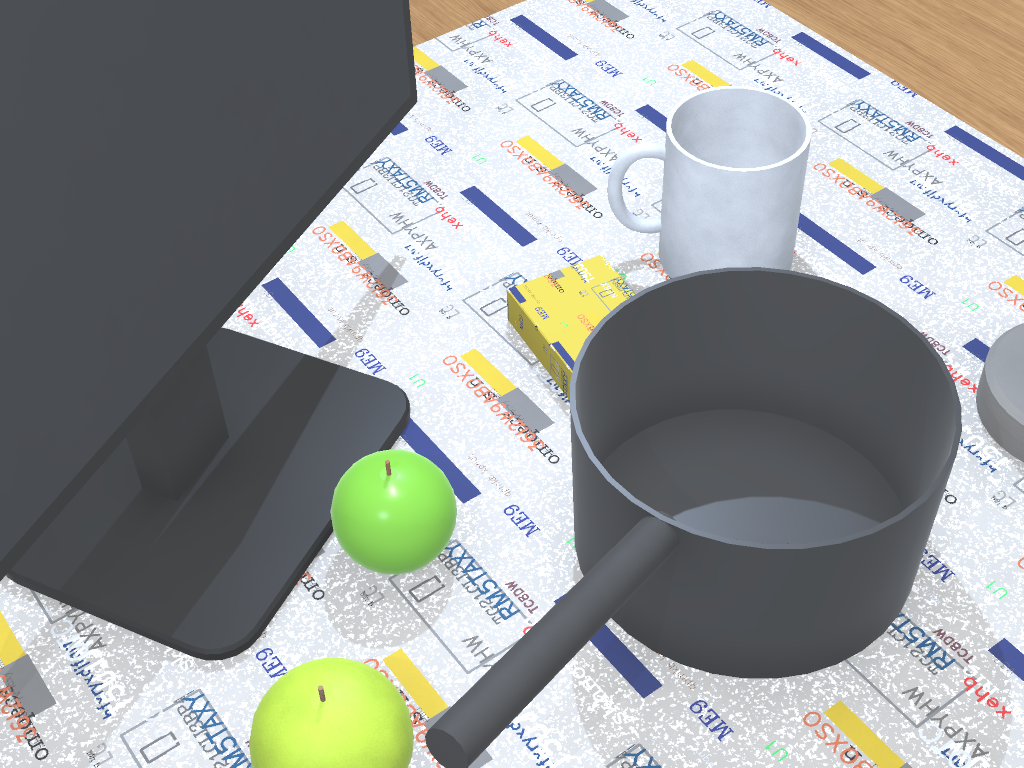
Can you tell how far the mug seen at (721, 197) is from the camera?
It's roughly 908 mm from the lens.
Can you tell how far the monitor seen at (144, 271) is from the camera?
It's roughly 727 mm from the lens.
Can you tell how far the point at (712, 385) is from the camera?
It's roughly 876 mm from the lens.
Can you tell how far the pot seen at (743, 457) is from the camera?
It's roughly 864 mm from the lens.
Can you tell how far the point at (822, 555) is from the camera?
It's roughly 684 mm from the lens.
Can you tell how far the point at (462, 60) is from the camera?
It's roughly 1174 mm from the lens.
